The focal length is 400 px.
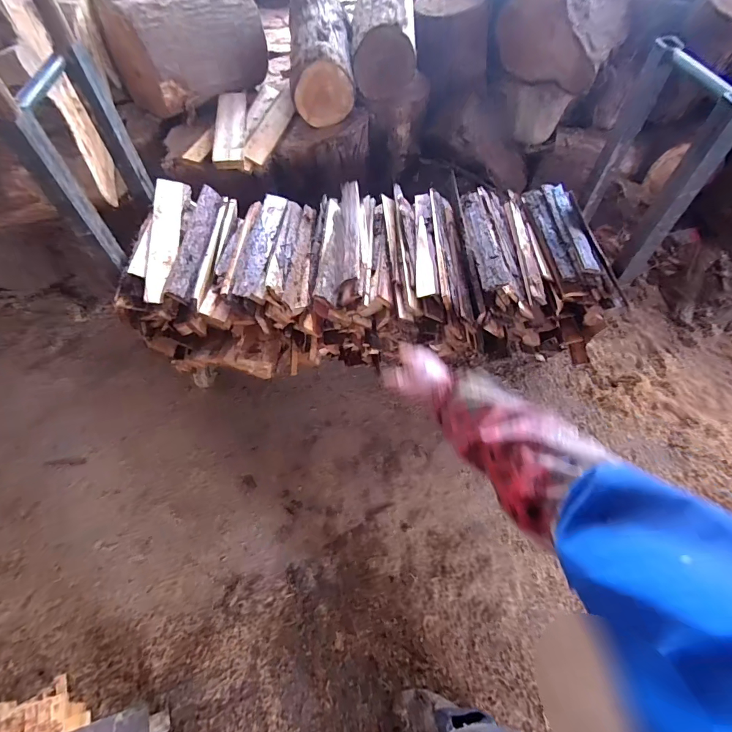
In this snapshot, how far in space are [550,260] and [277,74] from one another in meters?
1.612

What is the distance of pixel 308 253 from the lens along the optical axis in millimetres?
1242

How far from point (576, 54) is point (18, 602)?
109.61 inches

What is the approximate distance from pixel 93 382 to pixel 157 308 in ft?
2.446

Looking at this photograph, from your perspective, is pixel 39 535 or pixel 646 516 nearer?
pixel 646 516

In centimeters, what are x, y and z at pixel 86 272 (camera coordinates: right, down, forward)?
(-117.8, -39.3, 167.1)

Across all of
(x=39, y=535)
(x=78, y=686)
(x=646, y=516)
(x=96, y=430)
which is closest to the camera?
(x=646, y=516)

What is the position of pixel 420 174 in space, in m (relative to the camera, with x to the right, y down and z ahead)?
(0.264, -0.931, 1.931)

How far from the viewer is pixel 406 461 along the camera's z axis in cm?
142.9

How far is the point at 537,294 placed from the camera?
45.73 inches

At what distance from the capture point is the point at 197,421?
57.26 inches

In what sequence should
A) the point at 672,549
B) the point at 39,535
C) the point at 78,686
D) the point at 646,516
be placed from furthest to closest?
1. the point at 39,535
2. the point at 78,686
3. the point at 646,516
4. the point at 672,549

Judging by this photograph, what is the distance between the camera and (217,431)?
1449 millimetres

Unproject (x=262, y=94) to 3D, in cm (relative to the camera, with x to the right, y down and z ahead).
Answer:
(-45.0, -117.8, 172.0)

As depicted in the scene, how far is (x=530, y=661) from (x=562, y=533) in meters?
1.110

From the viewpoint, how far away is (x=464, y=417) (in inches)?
18.84

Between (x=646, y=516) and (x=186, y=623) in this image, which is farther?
(x=186, y=623)

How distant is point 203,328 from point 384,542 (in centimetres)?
86.0

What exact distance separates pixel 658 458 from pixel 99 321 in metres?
2.222

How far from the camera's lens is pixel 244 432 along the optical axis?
1.466 meters

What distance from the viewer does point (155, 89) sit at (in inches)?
61.21

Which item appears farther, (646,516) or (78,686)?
(78,686)

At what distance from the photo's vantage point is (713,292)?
5.898 ft
